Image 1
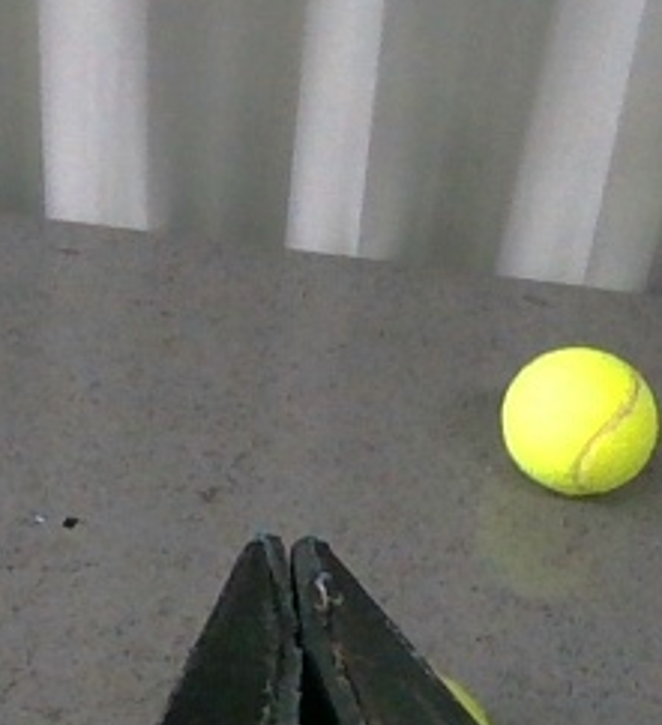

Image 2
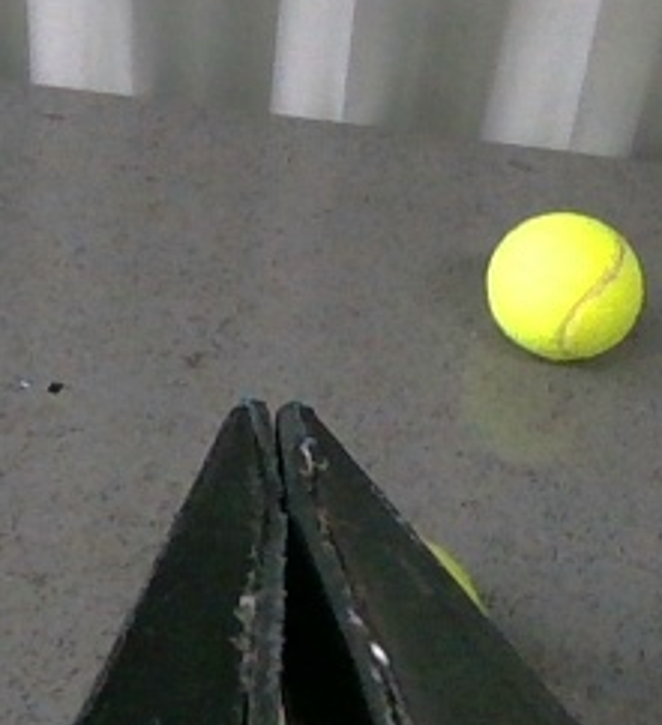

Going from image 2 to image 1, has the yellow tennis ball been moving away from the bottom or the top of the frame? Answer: the top
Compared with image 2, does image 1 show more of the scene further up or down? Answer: up
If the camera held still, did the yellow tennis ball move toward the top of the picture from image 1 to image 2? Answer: yes
